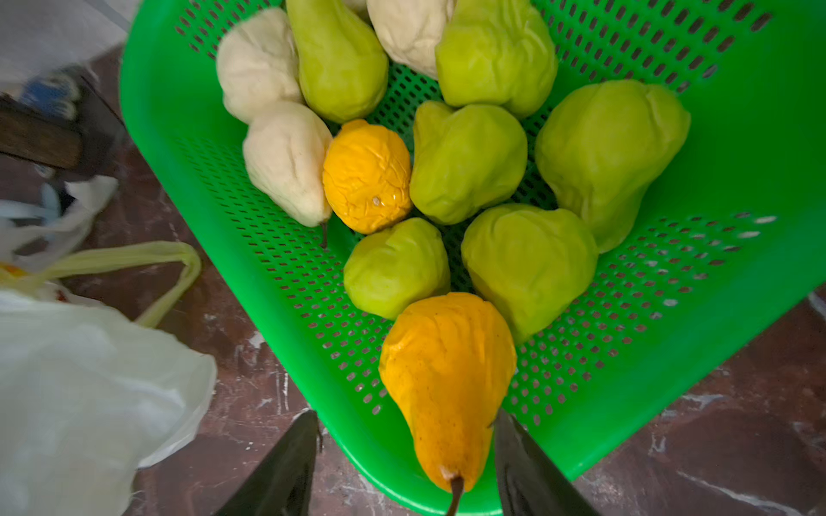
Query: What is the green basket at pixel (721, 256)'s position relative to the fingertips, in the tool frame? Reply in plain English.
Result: Go 13.0 cm to the right, 3.5 cm up and 4.6 cm forward.
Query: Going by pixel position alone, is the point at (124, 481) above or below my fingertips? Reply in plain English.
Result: In the photo, the point at (124, 481) is below the fingertips.
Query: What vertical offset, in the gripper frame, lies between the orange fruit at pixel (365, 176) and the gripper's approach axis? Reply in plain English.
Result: Go 5.0 cm up.
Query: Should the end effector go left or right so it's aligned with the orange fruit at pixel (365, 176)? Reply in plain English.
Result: Left.
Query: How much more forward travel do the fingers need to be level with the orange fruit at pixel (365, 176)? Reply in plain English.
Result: Something like 12.4 cm.
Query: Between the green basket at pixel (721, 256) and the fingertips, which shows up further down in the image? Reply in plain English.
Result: In the image, the fingertips appear further down.
